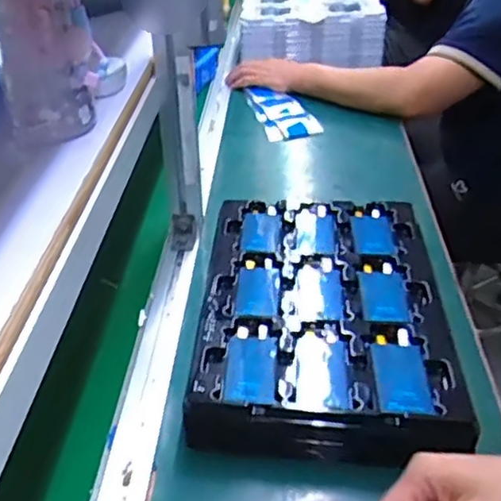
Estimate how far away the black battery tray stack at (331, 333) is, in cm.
66.1
